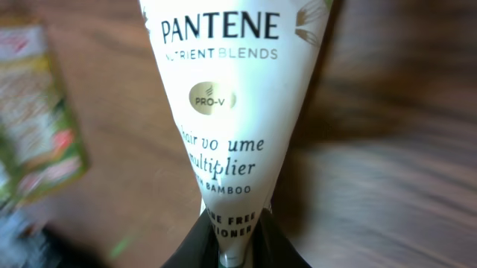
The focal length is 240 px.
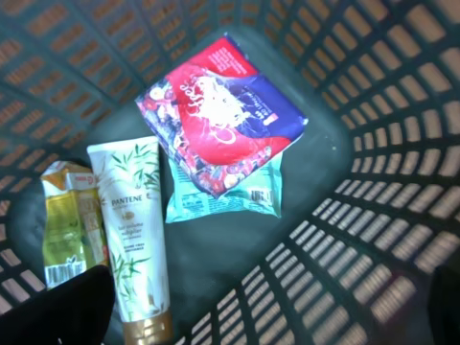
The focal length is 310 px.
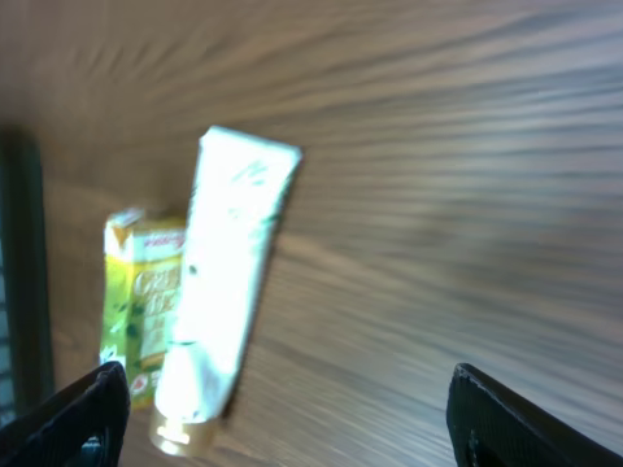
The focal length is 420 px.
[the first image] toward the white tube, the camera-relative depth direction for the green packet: closer
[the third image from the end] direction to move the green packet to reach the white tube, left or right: right
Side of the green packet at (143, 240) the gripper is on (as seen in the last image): right
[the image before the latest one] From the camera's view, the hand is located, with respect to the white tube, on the right.
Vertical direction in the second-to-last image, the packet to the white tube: up.
